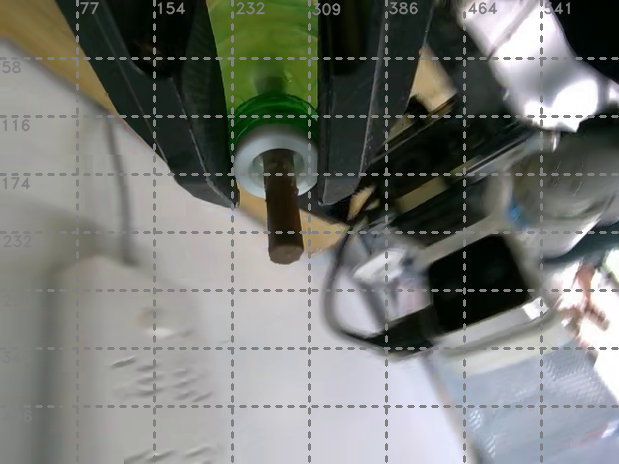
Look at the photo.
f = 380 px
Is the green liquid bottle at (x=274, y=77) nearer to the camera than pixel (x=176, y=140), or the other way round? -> pixel (x=176, y=140)
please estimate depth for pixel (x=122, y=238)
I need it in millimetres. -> 264
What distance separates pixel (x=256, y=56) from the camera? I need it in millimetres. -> 94
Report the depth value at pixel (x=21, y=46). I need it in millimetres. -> 272
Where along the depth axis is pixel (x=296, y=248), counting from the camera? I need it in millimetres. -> 80
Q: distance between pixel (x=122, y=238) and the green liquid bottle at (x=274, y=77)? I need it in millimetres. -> 214
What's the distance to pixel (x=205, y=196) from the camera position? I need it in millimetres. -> 93
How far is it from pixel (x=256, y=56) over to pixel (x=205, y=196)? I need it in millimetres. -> 37
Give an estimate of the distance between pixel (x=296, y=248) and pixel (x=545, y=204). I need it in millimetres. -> 210
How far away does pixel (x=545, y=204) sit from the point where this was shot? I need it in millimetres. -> 228
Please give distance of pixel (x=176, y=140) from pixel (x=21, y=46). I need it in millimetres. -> 297
